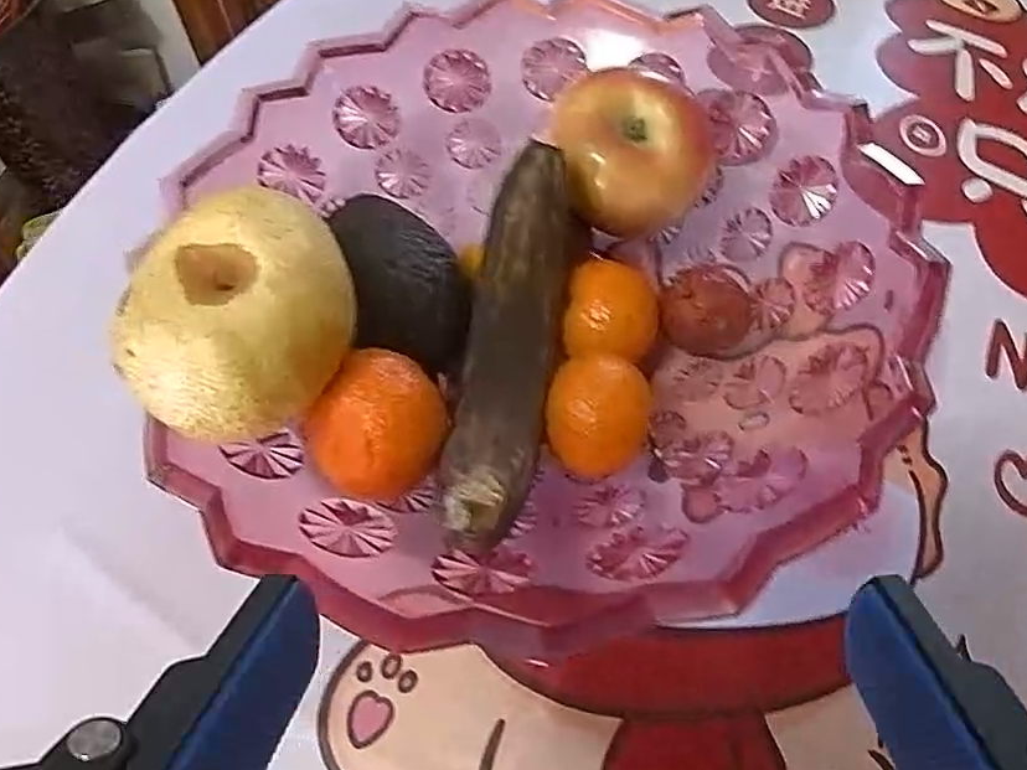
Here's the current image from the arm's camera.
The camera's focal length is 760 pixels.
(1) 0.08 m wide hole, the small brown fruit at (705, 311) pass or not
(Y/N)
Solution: Y
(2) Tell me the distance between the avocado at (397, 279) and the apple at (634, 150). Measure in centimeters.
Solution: 9
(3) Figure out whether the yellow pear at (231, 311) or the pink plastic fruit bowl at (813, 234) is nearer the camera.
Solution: yellow pear
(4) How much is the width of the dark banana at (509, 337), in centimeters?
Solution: 3
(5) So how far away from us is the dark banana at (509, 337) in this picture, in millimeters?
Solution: 241
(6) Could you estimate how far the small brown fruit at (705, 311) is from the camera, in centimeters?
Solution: 26
